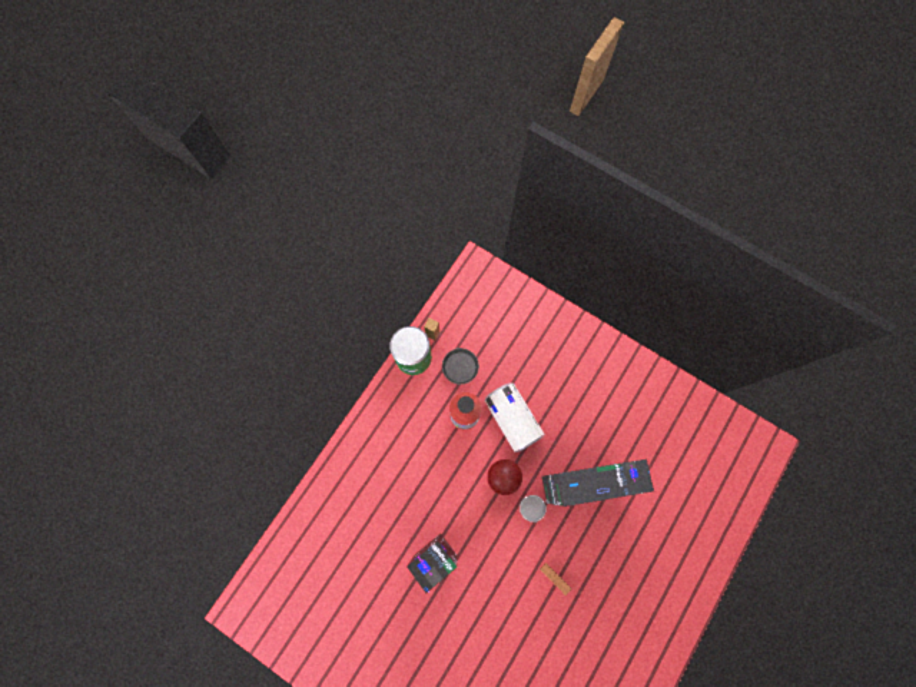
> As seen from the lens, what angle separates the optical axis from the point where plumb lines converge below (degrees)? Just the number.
14
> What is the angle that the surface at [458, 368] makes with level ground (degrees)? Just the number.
0
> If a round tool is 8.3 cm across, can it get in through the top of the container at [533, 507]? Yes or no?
No.
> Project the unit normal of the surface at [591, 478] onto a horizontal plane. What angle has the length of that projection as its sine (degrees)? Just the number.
0
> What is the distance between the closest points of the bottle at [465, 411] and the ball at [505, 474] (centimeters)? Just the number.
8.0
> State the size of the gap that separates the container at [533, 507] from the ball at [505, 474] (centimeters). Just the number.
2.1
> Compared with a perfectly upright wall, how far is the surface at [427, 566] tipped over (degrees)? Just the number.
90
